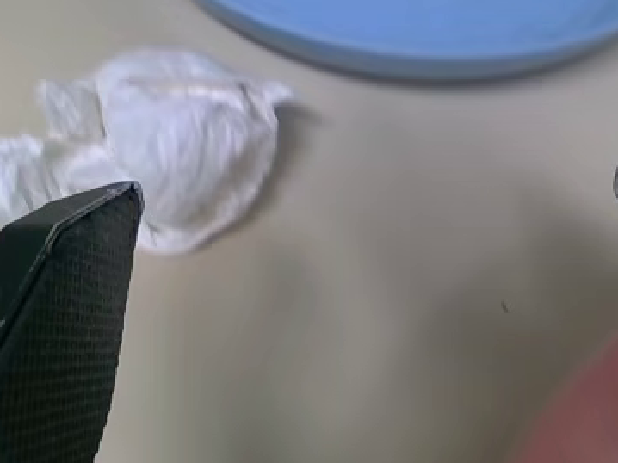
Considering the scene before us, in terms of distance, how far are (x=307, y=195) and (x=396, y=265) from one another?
30 mm

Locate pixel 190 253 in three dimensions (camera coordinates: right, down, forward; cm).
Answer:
(-2.9, 0.5, 16.6)

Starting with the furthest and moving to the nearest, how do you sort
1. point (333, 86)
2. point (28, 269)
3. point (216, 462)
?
point (333, 86), point (216, 462), point (28, 269)

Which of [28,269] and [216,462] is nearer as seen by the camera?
[28,269]

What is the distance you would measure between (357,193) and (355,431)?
0.201ft

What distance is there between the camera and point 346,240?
0.564 feet

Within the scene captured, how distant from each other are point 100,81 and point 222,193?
39mm

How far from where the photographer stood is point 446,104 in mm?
197

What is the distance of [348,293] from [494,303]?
0.116ft

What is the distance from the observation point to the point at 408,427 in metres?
0.148

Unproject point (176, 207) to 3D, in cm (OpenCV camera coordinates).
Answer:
(-3.0, -0.6, 15.4)

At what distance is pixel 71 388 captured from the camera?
7.6 cm

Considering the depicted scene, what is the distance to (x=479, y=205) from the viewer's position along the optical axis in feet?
0.587

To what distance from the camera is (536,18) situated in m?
0.214

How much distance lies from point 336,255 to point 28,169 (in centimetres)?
7.5

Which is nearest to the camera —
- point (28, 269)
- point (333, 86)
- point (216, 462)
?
point (28, 269)

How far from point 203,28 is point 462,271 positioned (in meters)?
0.110

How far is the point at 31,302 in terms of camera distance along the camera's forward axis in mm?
67

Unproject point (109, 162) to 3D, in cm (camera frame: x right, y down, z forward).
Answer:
(-4.5, -1.6, 15.3)

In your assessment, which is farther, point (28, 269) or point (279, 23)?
point (279, 23)

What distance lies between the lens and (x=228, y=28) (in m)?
0.207

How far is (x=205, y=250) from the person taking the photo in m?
0.166

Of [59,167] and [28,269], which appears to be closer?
[28,269]
